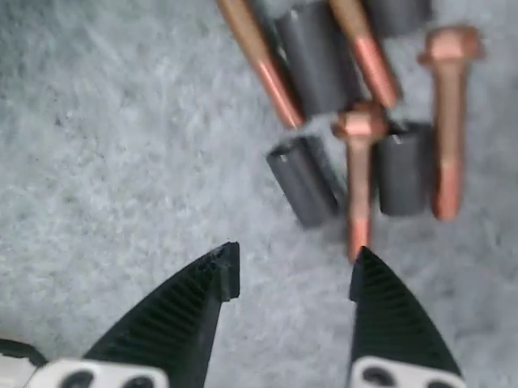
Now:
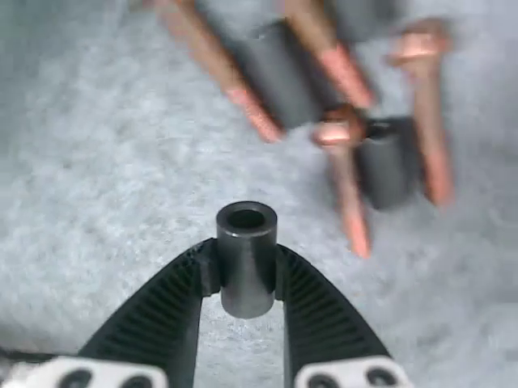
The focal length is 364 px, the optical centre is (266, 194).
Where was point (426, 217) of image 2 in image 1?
[428, 232]
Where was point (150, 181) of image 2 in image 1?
[149, 154]
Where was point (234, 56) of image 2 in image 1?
[266, 33]
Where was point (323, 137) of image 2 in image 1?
[344, 127]
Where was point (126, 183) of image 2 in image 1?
[126, 154]
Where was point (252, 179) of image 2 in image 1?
[259, 167]
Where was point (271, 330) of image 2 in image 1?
[249, 335]
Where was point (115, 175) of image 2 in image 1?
[113, 143]
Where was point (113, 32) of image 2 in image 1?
out of view
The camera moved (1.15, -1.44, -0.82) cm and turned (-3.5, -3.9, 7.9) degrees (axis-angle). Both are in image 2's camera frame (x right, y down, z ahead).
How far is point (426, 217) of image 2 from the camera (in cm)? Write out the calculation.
Match in image 1: (428, 232)
Lens distortion: small
Corrected for the turn = (428, 232) rotated by (3.5, 3.9, -7.9) degrees = (460, 186)
Shift in x = 460 − 426 = 34 px
Pixels from centre = 460 − 266 = 194 px
Depth = (focal length × move right − pixels from centre × move ahead) ÷ shift = (364 × 1.15 − 194 × (-0.82)) ÷ 34 = (418.6 − (-159.08)) ÷ 34 = 577.68 ÷ 34 = 17.0 cm
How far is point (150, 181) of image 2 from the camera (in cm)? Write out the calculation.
Match in image 1: (149, 154)
Lens distortion: small
Corrected for the turn = (149, 154) rotated by (3.5, 3.9, -7.9) degrees = (169, 147)
Shift in y = 147 − 181 = -34 px
Pixels from centre = 147 − 194 = -47 px
Depth = (focal length × move down − pixels from centre × move ahead) ÷ shift = (364 × (-1.44) − (-47) × (-0.82)) ÷ (-34) = (-524.16 − 38.54) ÷ (-34) = -562.7 ÷ (-34) = 16.6 cm
